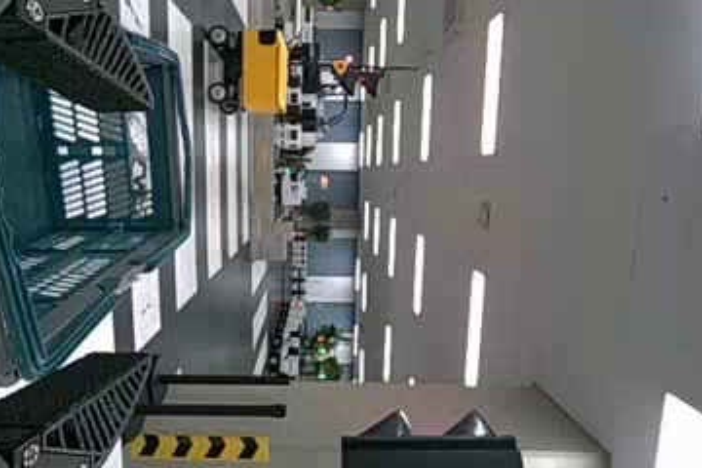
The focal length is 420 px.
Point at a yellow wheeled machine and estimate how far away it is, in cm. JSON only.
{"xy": [250, 90], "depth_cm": 401.2}
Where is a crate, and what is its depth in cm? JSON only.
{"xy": [77, 209], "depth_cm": 47.3}
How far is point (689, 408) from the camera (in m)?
1.836
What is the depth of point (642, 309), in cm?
211.3
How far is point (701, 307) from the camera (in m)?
1.791
